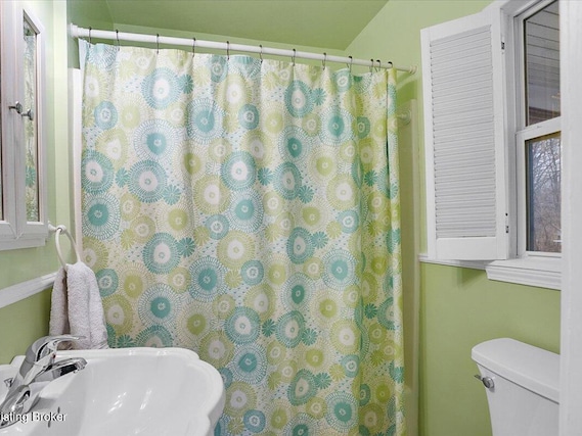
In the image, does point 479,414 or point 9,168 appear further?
point 479,414

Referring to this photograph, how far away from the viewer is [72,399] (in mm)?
711

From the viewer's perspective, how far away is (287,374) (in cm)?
144

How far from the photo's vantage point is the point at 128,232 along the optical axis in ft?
4.19

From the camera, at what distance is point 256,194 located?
4.67 ft

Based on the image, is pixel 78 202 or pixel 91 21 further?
pixel 91 21

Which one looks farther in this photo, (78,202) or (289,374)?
(289,374)

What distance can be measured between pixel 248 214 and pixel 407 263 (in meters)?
0.92

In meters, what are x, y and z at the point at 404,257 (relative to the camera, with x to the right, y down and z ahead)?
(0.61, 0.22, 1.72)

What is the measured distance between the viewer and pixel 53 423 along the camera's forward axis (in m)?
0.63

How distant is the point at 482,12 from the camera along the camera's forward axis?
1244 mm

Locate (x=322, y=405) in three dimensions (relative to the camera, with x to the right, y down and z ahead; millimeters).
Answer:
(146, 882, 1468)

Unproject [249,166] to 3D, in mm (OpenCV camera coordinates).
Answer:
(-193, -233, 1411)

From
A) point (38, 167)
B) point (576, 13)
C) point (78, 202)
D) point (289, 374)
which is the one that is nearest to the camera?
point (576, 13)

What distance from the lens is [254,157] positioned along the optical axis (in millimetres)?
1445

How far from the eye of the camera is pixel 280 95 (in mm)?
1466

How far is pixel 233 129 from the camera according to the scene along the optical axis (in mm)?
1414

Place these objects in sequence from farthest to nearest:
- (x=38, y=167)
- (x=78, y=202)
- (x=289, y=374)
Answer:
(x=289, y=374)
(x=78, y=202)
(x=38, y=167)

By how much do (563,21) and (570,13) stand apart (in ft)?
0.05

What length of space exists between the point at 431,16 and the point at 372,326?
1.56m

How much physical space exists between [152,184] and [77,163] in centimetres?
29

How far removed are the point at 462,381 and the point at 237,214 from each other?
1.23 m

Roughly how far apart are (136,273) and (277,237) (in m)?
0.62
